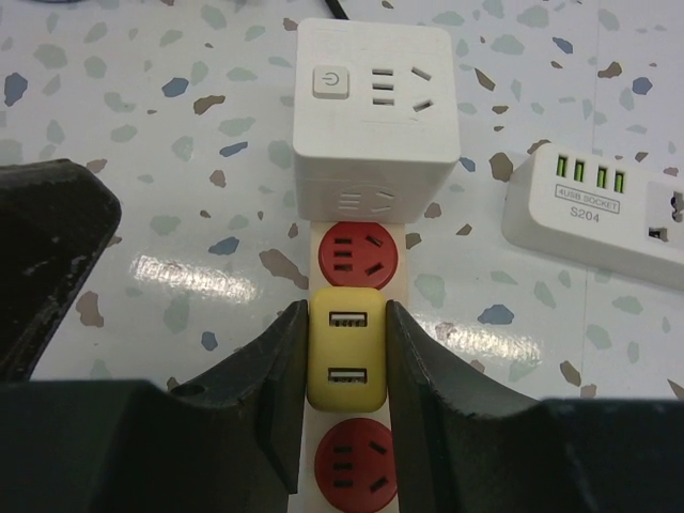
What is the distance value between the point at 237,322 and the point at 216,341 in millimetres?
14

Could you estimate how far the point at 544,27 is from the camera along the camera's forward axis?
0.910ft

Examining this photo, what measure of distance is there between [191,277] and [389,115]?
0.432 feet

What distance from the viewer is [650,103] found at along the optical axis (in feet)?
0.88

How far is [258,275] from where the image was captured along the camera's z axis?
0.717 feet

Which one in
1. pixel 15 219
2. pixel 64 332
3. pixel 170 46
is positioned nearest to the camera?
pixel 15 219

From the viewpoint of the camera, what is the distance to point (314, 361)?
0.13 meters

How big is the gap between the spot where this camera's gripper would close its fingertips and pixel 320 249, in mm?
52

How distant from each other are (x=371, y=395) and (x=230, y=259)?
12.0 cm

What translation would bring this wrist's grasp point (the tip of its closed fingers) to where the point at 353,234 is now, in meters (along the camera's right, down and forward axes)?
(0.003, -0.031, 0.046)

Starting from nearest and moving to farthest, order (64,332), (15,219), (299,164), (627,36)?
(15,219) < (299,164) < (64,332) < (627,36)

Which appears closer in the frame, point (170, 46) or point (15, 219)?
point (15, 219)

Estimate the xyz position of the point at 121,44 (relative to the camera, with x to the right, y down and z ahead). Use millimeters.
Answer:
(-137, -131, 249)

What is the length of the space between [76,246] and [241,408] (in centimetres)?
3.6

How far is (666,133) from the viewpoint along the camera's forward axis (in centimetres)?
26.2

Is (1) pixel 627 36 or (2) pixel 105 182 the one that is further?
(1) pixel 627 36

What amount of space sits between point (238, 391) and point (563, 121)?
26.3 centimetres

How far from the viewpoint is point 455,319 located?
0.22 m

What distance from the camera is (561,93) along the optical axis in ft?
0.87

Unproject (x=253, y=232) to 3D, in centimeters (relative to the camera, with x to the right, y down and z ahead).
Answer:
(-5.2, -1.6, 22.4)

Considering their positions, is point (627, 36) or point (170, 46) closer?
point (170, 46)

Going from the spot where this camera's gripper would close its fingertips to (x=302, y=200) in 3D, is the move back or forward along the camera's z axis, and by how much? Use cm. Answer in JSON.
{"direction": "forward", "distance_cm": 2.3}

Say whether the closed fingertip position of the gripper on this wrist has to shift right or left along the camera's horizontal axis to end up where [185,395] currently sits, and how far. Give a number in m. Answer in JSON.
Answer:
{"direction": "left", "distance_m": 0.026}

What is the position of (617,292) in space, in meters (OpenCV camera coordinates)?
(0.148, 0.016, 0.231)

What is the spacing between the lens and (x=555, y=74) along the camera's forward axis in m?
0.27

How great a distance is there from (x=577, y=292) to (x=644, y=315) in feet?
0.13

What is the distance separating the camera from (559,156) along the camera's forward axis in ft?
0.72
